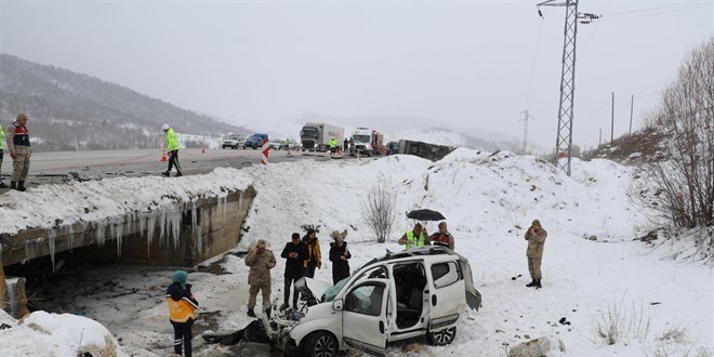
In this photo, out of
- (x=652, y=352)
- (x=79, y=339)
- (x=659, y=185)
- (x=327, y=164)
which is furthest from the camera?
(x=327, y=164)

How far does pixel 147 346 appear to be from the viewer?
8680 mm

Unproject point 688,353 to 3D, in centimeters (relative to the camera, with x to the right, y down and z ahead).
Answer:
(549, 289, 770)

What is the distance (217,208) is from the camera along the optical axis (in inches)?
627

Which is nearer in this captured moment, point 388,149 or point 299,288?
point 299,288

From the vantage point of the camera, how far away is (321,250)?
55.6ft

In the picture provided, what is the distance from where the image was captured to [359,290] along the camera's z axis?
26.9 feet

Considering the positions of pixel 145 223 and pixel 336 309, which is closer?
pixel 336 309

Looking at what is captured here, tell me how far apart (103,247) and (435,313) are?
11145 mm

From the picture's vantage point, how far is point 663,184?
15438 mm

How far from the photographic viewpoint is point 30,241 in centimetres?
846

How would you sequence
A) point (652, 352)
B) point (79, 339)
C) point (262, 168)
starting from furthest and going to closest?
point (262, 168)
point (652, 352)
point (79, 339)

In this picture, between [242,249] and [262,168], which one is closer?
[242,249]

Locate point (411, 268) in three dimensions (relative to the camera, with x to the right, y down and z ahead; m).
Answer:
(1.03, 1.70, 8.77)

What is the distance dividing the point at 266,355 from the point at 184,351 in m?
1.39

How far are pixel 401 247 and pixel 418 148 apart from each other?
86.1 ft

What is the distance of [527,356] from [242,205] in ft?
40.8

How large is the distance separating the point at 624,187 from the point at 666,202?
9817 millimetres

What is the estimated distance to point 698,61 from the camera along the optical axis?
14578mm

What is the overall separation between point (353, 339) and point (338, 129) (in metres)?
42.3

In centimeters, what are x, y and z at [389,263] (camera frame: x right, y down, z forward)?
(60, 154, 841)

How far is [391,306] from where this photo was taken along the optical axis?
26.8ft

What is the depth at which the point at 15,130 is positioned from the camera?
9297 millimetres
